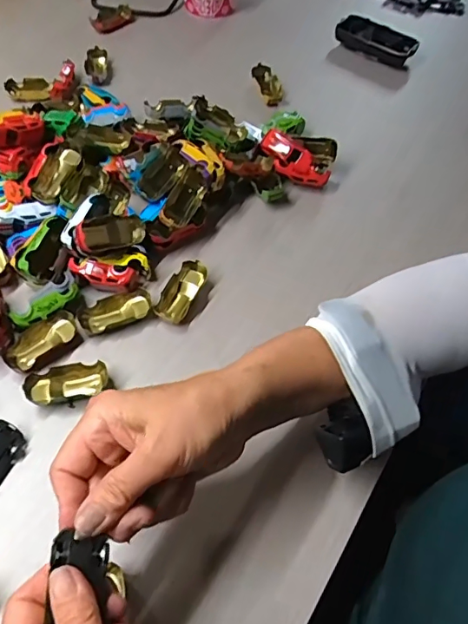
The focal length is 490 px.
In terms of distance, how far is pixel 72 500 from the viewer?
0.921 ft

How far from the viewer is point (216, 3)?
684mm

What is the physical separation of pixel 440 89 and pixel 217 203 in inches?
13.36

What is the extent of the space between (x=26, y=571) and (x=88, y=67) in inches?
23.55

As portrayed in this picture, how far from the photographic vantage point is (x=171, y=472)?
270 millimetres

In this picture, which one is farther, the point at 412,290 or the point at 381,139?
the point at 381,139

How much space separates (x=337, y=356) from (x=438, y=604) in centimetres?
14.7

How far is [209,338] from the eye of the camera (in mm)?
442

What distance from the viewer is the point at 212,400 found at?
0.286 metres

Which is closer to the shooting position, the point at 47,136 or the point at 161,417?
the point at 161,417

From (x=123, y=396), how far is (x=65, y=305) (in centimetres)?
17.2

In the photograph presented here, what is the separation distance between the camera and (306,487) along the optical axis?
36.0 centimetres

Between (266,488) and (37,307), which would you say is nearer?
(266,488)

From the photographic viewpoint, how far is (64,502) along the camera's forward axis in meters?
0.280

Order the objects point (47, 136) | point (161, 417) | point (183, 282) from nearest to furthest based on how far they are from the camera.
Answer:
point (161, 417)
point (183, 282)
point (47, 136)

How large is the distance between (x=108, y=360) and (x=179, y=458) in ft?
0.580

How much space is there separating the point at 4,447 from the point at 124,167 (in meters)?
0.287

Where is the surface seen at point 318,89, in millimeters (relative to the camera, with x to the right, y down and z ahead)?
(113, -300, 662)

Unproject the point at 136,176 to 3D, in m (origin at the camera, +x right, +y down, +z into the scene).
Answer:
(-0.100, -0.140, 0.500)

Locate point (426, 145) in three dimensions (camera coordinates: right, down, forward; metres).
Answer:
(0.275, -0.239, 0.712)

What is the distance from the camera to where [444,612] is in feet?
0.742

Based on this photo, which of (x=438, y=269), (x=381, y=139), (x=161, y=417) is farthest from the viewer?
(x=381, y=139)

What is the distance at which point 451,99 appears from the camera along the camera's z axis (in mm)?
646
